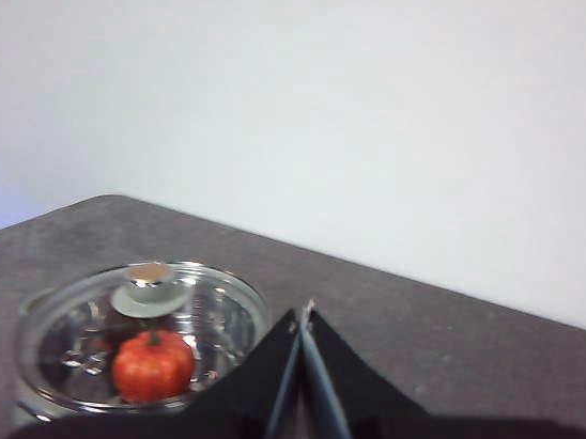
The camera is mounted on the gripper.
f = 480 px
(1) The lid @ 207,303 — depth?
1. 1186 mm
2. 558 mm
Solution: 2
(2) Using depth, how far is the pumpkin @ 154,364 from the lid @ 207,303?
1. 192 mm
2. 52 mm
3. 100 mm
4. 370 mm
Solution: 3
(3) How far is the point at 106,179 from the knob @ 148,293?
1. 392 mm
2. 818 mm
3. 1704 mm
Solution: 2
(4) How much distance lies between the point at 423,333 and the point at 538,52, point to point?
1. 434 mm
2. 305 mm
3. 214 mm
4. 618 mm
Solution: 1
